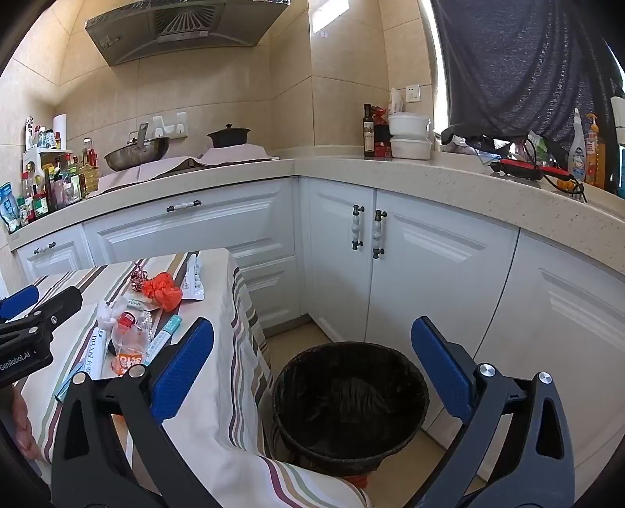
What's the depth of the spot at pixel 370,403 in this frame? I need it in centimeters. 43.7 cm
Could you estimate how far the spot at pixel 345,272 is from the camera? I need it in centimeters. 73.8 cm
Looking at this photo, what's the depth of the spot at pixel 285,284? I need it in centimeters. 100.2 cm
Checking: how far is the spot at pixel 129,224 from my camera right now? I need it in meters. 0.612 m
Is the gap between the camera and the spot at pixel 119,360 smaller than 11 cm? no
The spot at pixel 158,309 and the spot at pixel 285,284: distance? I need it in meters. 0.704 m
